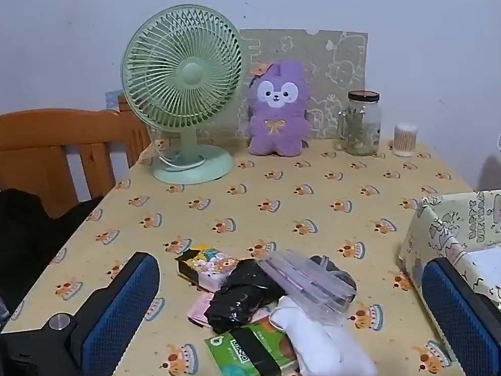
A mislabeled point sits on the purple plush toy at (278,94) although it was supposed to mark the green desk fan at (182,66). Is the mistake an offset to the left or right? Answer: right
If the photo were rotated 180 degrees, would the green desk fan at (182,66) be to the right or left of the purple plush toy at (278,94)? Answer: right
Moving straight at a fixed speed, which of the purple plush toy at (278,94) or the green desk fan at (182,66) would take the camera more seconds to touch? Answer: the purple plush toy
